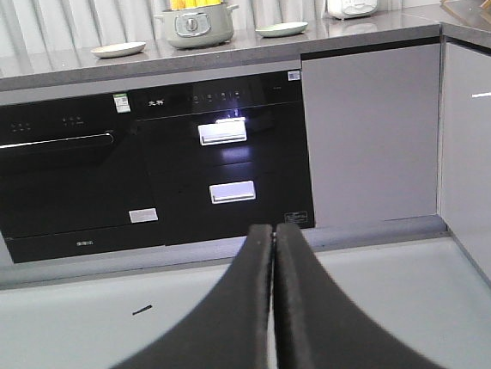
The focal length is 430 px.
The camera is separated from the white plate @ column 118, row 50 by 1.5 meters.
